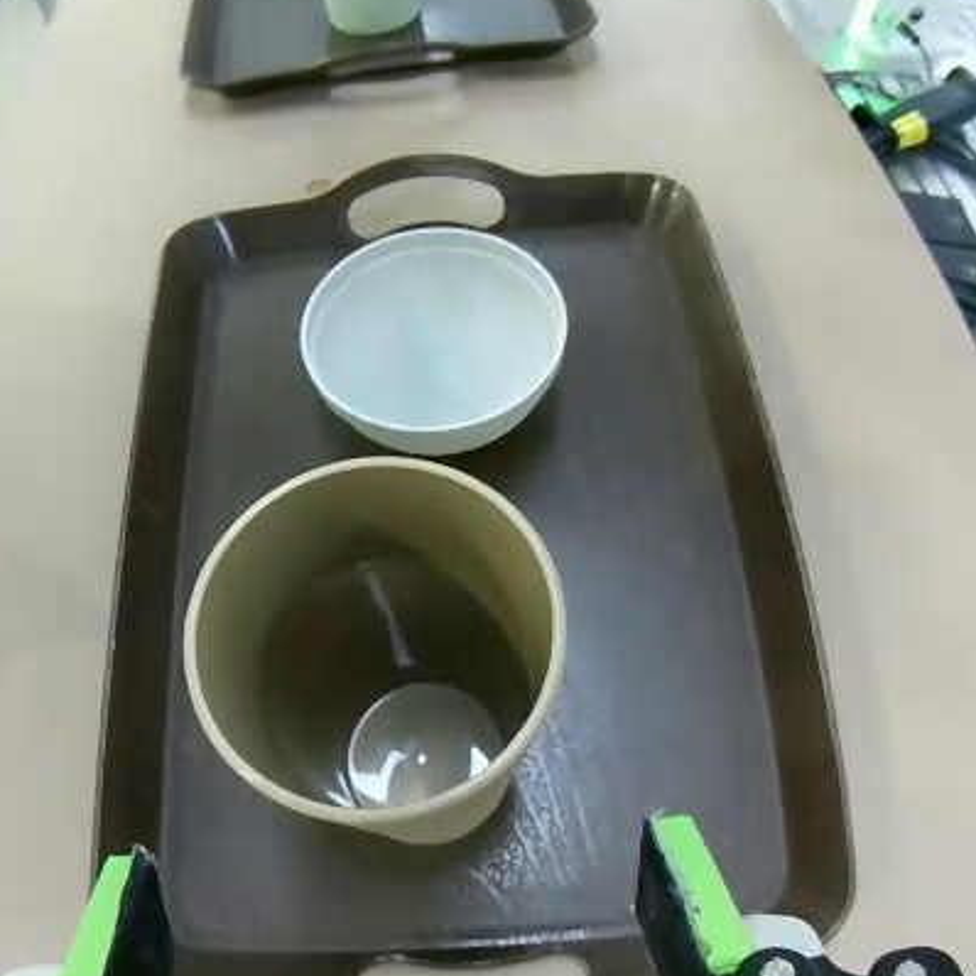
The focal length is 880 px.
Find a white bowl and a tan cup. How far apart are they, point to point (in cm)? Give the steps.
White bowl: at (435, 329), depth: about 40.7 cm
Tan cup: at (418, 506), depth: about 22.9 cm
Offset across the image: about 10.1 cm
Depth offset = 40.7 - 22.9 = 17.8 cm
Total distance = sqrt(offset across the image^2 + depth offset^2) = sqrt(10.1^2 + 17.8^2) = 20.5 cm
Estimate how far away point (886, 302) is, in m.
0.406
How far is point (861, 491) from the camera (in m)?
0.365
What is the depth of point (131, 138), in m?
0.538
